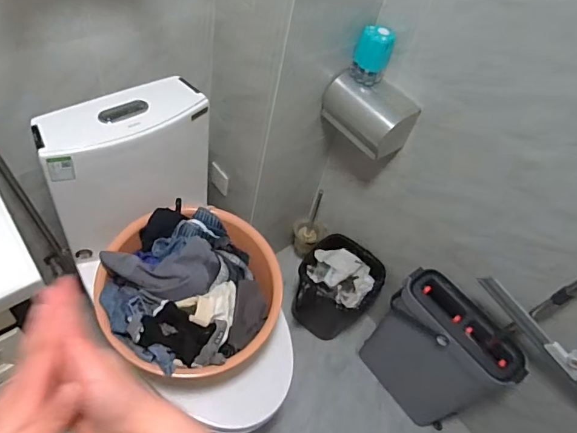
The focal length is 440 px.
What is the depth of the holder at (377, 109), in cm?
114.2
